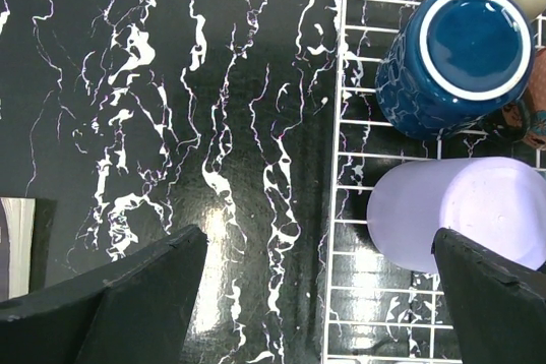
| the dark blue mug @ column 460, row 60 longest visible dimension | 11.2 cm. |
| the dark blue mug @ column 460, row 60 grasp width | 7.7 cm. |
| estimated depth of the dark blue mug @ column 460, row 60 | 23.8 cm. |
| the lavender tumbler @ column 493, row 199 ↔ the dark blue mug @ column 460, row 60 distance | 9.6 cm. |
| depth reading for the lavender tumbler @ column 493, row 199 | 18.8 cm. |
